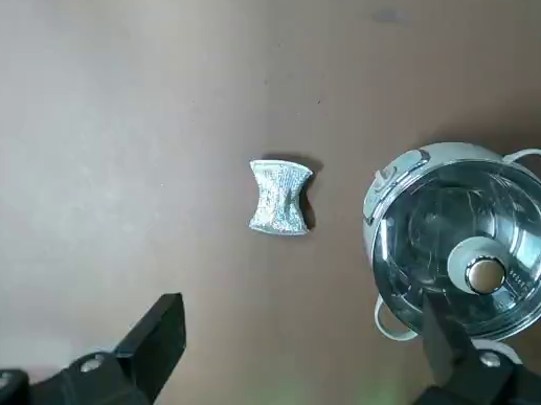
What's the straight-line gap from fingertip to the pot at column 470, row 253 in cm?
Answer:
About 33.8 cm
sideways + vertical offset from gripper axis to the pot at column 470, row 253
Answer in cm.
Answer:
16.3 cm right and 8.7 cm down
